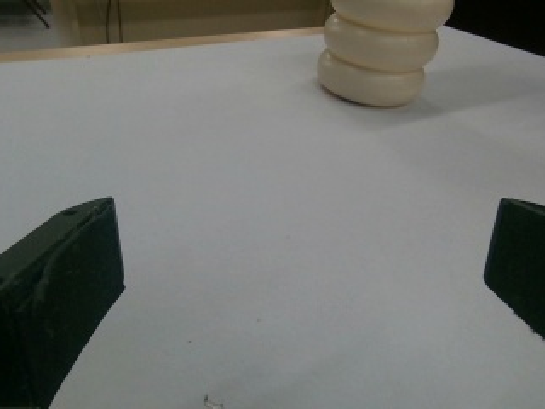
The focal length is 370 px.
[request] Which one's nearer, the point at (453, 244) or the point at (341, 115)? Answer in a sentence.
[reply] Checking the point at (453, 244) against the point at (341, 115), the one with less depth is the point at (453, 244).
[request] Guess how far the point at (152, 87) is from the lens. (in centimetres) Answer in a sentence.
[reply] Seen from the camera, the point at (152, 87) lies at a depth of 33.1 centimetres.
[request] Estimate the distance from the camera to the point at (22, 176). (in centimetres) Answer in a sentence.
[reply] Measured from the camera, the point at (22, 176) is 21.5 centimetres away.
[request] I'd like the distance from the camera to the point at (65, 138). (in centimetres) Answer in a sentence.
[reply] The point at (65, 138) is at a depth of 25.1 centimetres.
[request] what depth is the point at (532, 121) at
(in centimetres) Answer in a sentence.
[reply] The distance from the camera to the point at (532, 121) is 36.3 centimetres.
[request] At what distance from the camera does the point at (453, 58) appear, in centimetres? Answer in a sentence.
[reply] The camera depth at the point at (453, 58) is 50.4 centimetres.
